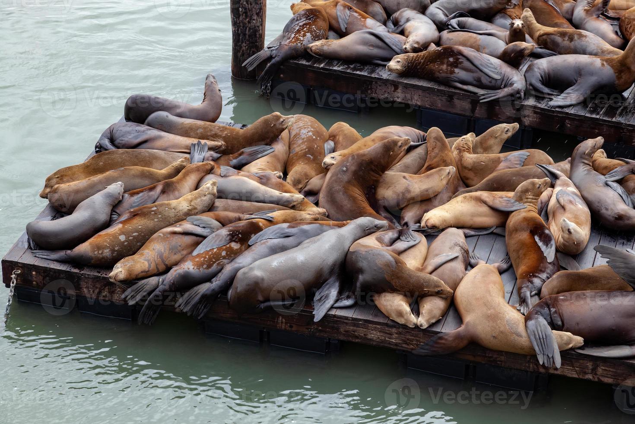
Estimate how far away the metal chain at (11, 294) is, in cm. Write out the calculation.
Endpoints: (16, 269), (4, 317)
Physical size ≈ 36.9 cm
Apparent size = √((16 − 4)² + (317 − 269)²) = 49 px
Focal length ≈ 1300 px
Depth = focal length × physical size / apparent size = 1300 × 36.9 / 49 = 979.0 cm
